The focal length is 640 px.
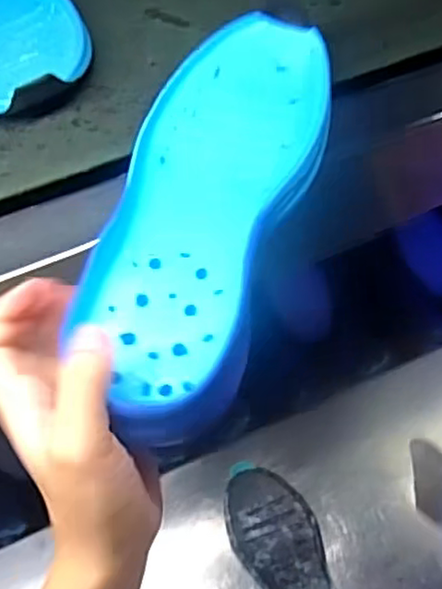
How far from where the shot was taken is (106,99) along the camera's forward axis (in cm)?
41.6

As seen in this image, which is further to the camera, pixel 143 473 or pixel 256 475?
pixel 256 475

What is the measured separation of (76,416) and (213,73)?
8.66 inches

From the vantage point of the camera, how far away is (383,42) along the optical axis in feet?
1.381

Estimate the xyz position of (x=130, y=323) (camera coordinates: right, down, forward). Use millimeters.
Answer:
(-42, 14, 306)

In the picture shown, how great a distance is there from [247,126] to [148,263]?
4.12 inches

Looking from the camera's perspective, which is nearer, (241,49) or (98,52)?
(241,49)

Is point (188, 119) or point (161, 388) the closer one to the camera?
point (161, 388)

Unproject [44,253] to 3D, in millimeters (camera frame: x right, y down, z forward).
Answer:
(-92, -21, 348)

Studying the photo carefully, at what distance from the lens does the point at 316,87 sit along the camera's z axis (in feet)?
1.189

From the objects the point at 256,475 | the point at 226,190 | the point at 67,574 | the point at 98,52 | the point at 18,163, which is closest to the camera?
the point at 67,574

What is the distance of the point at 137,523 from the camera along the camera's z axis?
0.274 meters

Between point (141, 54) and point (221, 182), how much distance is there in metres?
0.145

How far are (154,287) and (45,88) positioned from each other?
0.149 meters

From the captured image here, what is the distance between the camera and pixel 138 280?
1.035ft

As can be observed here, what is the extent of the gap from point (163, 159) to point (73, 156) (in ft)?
0.230

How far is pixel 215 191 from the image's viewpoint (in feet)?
1.124

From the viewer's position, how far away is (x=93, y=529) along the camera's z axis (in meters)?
0.252

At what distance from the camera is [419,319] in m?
0.791

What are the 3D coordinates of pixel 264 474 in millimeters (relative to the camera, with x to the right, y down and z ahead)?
(45, 185, 657)

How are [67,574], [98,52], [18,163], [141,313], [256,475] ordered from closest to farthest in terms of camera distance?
[67,574]
[141,313]
[18,163]
[98,52]
[256,475]

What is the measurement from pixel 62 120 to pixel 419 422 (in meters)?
0.494

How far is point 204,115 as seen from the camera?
1.207ft
